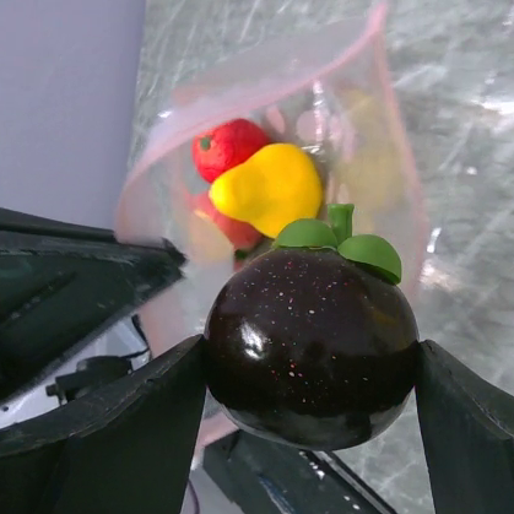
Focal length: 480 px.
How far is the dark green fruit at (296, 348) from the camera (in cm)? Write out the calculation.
Physical span ≈ 5.8 cm
Endpoints: (206, 348), (417, 348)
Span in pixels = 417 - 206 = 211 px
Distance from the camera = focal length · physical span / span in pixels = 480 · 5.8 / 211 = 13.2 cm
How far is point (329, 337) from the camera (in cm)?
12.1
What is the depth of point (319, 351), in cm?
12.0
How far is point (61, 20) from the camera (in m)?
0.58
